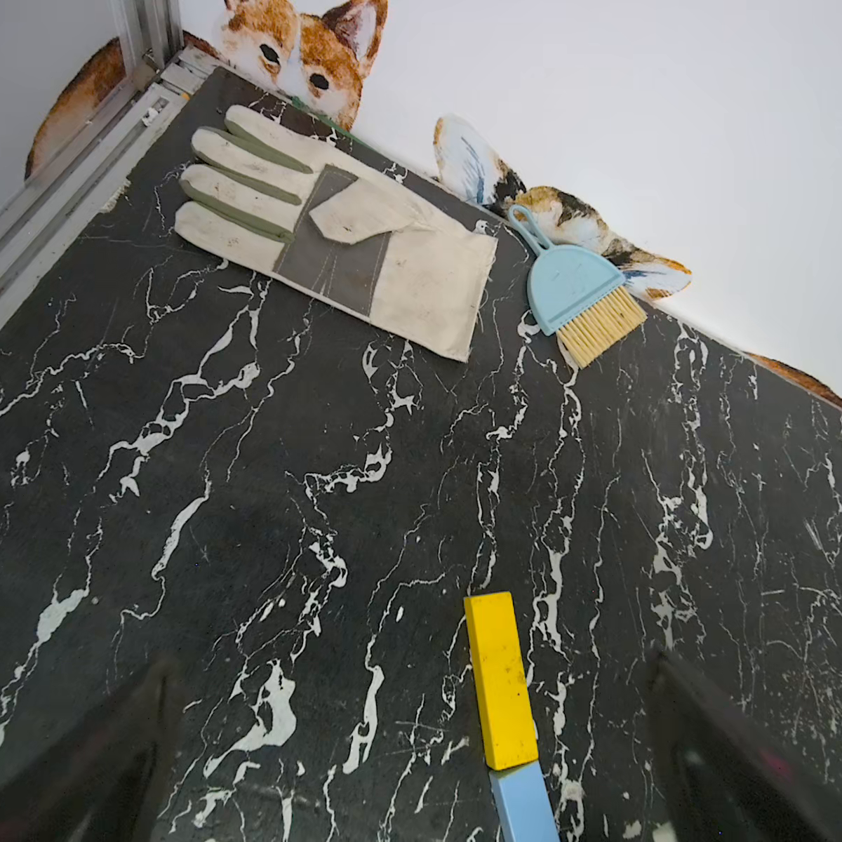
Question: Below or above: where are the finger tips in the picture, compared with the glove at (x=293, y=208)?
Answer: below

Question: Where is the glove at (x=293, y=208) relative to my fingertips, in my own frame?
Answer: left 98 mm, then up 53 mm, then forward 340 mm

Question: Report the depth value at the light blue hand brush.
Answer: 437 mm

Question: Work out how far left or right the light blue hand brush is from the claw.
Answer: right 154 mm

